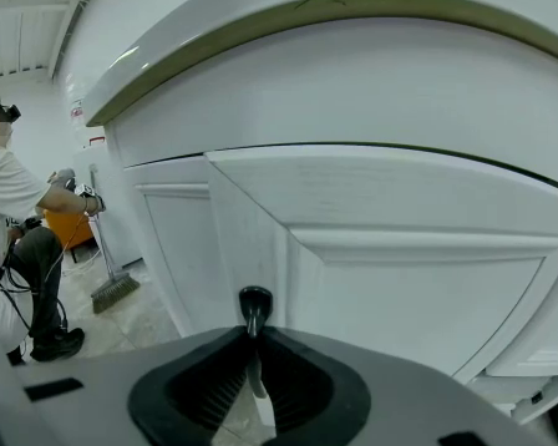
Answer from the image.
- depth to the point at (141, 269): 104.2 cm
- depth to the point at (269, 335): 8.9 cm
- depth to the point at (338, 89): 11.7 cm
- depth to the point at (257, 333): 9.8 cm
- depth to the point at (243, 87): 14.1 cm
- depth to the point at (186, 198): 22.9 cm
